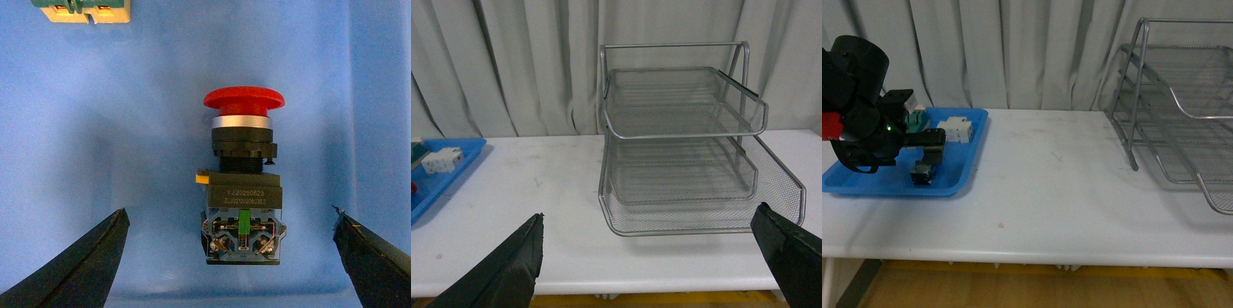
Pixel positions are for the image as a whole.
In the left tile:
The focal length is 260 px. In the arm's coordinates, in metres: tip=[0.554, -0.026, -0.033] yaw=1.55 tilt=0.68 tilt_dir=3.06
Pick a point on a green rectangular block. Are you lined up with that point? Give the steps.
Green rectangular block: at (81, 10)
Spot straight below the gripper: (227, 212)
Error right in the image ≈ -0.071 m
Error up in the image ≈ 0.096 m
Image right, in the arm's axes = (cos(yaw), sin(yaw)) = (cos(1.55), sin(1.55)) = (0.021, 1.000)
Image up, in the arm's axes = (-sin(yaw), cos(yaw)) = (-1.000, 0.021)
Move = error right * image right + error up * image up = -0.071 * (0.021, 1.000) + 0.096 * (-1.000, 0.021) = (-0.097, -0.069) m
Target = tip + move = (0.554, -0.026) + (-0.097, -0.069) = (0.457, -0.095) m
Length of the move = sqrt((-0.097)^2 + (-0.069)^2) = 0.119 m
Lined up (within 0.02 m)? 0.119 >= 0.02, so no
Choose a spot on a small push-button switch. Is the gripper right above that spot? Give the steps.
Small push-button switch: at (244, 193)
Spot straight below the gripper: (227, 212)
Error right in the image ≈ 0.007 m
Error up in the image ≈ 0.008 m
Image right, in the arm's axes = (cos(yaw), sin(yaw)) = (cos(1.55), sin(1.55)) = (0.021, 1.000)
Image up, in the arm's axes = (-sin(yaw), cos(yaw)) = (-1.000, 0.021)
Move = error right * image right + error up * image up = 0.007 * (0.021, 1.000) + 0.008 * (-1.000, 0.021) = (-0.008, 0.007) m
Target = tip + move = (0.554, -0.026) + (-0.008, 0.007) = (0.546, -0.019) m
Length of the move = sqrt((-0.008)^2 + 0.007^2) = 0.011 m
Lined up (within 0.02 m)? 0.011 < 0.02, so yes
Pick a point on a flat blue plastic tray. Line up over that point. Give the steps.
Flat blue plastic tray: at (97, 142)
Spot straight below the gripper: (227, 212)
Error right in the image ≈ -0.064 m
Error up in the image ≈ 0.033 m
Image right, in the arm's axes = (cos(yaw), sin(yaw)) = (cos(1.55), sin(1.55)) = (0.021, 1.000)
Image up, in the arm's axes = (-sin(yaw), cos(yaw)) = (-1.000, 0.021)
Move = error right * image right + error up * image up = -0.064 * (0.021, 1.000) + 0.033 * (-1.000, 0.021) = (-0.034, -0.063) m
Target = tip + move = (0.554, -0.026) + (-0.034, -0.063) = (0.520, -0.089) m
Length of the move = sqrt((-0.034)^2 + (-0.063)^2) = 0.072 m
Lined up before the move (within 0.02 m)? 0.072 >= 0.02, so no
